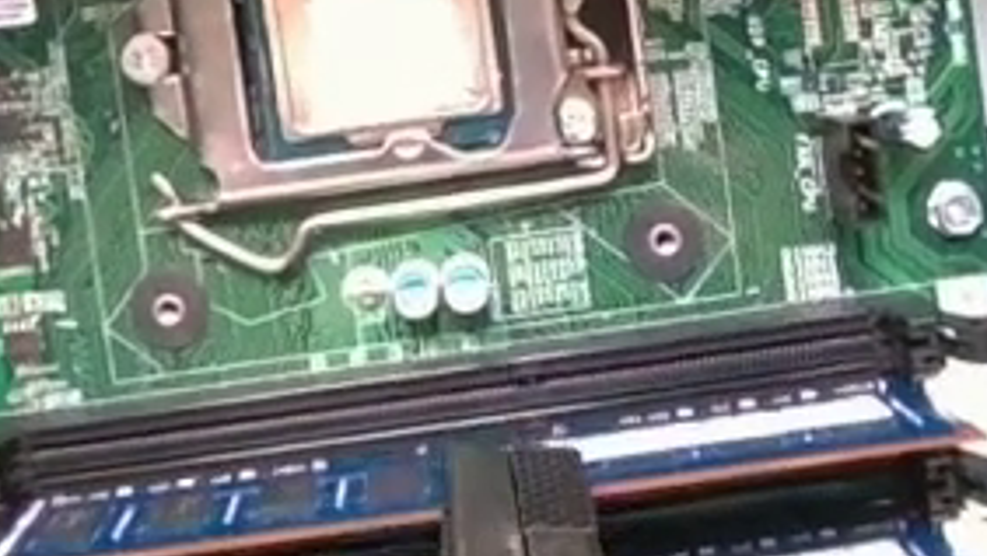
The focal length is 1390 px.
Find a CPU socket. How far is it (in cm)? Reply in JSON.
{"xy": [414, 26], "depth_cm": 20.2}
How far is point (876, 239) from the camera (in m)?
0.208
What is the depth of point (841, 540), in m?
0.190
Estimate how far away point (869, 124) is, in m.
0.200
